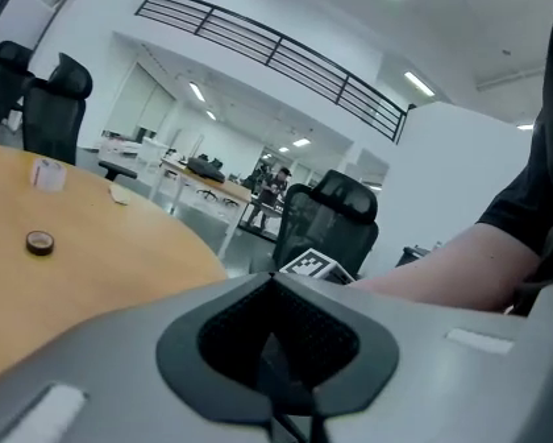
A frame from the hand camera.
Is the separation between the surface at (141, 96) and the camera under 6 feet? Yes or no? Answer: No.
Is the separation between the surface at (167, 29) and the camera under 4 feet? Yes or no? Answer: No.
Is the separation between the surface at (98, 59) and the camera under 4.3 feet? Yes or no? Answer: No.
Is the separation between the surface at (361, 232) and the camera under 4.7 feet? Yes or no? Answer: Yes.
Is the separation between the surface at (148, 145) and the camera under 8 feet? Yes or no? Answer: No.
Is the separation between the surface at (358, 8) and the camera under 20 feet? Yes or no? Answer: Yes.
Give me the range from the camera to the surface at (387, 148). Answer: It's roughly 11.9 feet from the lens.
